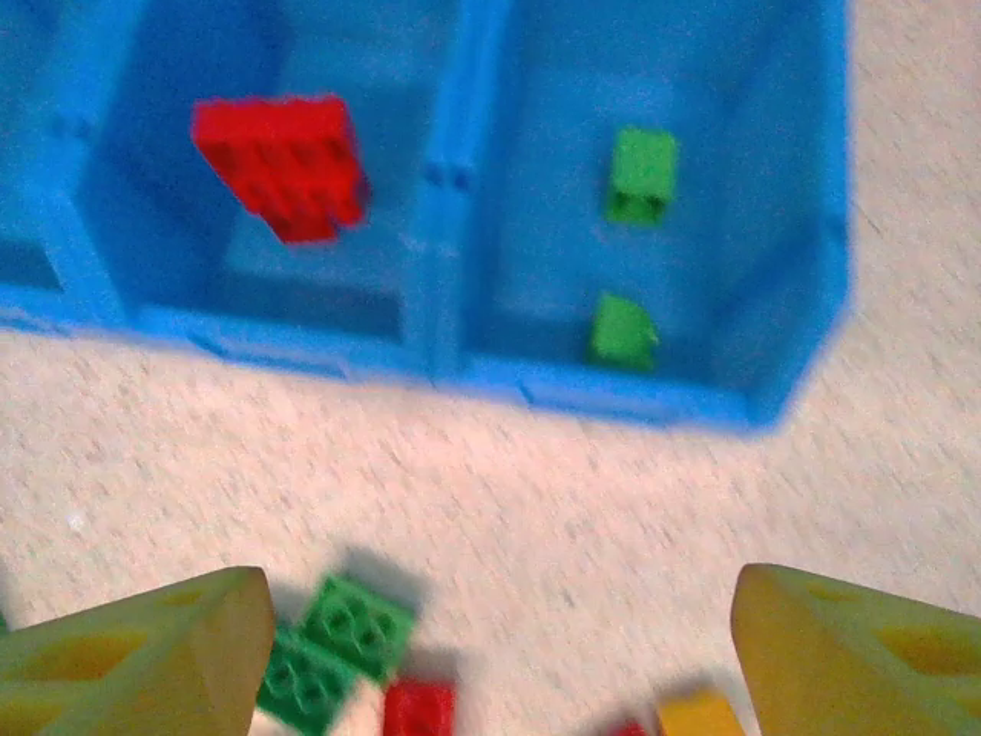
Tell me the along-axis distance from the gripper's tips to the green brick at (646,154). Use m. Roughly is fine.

0.27m

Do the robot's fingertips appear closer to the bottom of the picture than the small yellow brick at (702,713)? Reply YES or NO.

NO

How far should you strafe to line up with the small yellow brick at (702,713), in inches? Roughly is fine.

Right: 4in

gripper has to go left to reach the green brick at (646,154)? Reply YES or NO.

NO

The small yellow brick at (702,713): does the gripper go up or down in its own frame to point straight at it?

Down

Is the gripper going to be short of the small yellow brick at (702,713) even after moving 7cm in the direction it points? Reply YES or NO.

YES

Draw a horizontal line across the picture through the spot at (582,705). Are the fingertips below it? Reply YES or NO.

NO

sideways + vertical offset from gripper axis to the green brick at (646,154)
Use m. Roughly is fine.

Right: 0.08m, up: 0.04m

